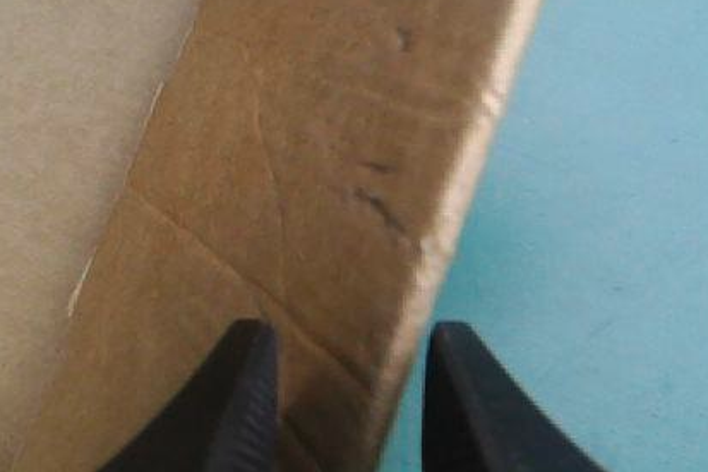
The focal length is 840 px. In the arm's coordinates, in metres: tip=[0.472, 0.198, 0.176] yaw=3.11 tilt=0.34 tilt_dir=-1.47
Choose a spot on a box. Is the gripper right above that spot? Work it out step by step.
Box: at (43, 208)
Spot straight below the gripper: (350, 382)
Gap right in the image ≈ -0.081 m
Gap up in the image ≈ 0.015 m
Image right, in the arm's axes = (cos(yaw), sin(yaw)) = (cos(3.11), sin(3.11)) = (-1.000, 0.032)
Image up, in the arm's axes = (-sin(yaw), cos(yaw)) = (-0.032, -1.000)
Move = gap right * image right + gap up * image up = -0.081 * (-1.000, 0.032) + 0.015 * (-0.032, -1.000) = (0.081, -0.018) m
New position = tip + move = (0.472, 0.198) + (0.081, -0.018) = (0.553, 0.180) m
Distance to move = sqrt(0.081^2 + (-0.018)^2) = 0.083 m
Lined up (within 0.02 m)? 0.083 >= 0.02, so no
